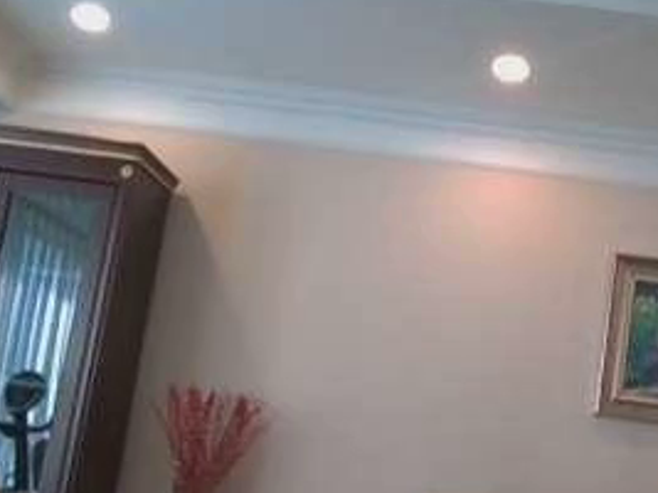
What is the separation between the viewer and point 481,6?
298.2cm

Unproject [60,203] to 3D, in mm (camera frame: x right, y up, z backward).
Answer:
(-899, 136, -3555)

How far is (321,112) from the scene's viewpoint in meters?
3.90

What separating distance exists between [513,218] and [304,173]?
825mm

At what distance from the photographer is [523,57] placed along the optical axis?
3.26 meters

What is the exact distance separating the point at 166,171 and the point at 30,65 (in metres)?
0.77

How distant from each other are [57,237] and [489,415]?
1623 millimetres

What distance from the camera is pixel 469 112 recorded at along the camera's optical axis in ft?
12.40

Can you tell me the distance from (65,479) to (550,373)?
1704mm

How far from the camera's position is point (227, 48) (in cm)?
366.5

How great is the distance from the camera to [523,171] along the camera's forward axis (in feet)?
12.24

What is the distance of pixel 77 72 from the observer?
410.2 centimetres

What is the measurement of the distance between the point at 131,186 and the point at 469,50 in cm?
124.7

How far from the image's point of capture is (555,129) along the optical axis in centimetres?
373.2

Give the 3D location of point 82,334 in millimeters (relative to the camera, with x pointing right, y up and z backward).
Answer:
(-807, -302, -3418)

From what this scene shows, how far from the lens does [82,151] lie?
3.50 m

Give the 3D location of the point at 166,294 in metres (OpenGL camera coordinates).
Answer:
(-0.596, -0.190, -3.813)

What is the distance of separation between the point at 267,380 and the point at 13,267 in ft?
3.09
